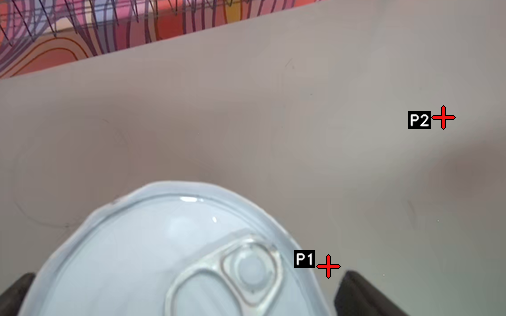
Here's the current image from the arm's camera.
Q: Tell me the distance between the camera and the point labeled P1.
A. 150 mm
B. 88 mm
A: A
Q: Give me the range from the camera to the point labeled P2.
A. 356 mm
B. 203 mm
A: B
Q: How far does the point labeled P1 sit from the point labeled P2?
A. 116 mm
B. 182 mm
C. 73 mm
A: A
